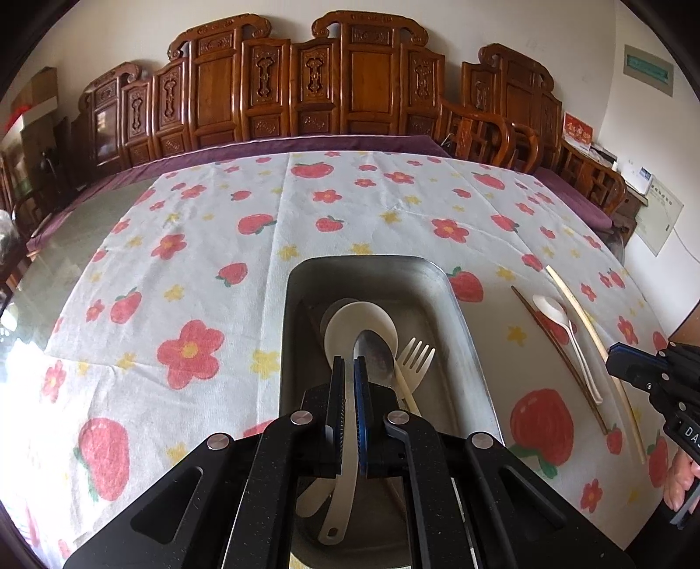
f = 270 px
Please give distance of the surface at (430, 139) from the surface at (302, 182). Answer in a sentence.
The surface at (430, 139) and the surface at (302, 182) sit about 88.8 cm from each other.
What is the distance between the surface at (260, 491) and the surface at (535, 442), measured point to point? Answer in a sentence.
Measured point to point, the surface at (260, 491) and the surface at (535, 442) are 21.9 cm apart.
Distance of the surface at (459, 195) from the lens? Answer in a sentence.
The range from the camera to the surface at (459, 195) is 42.4 cm.
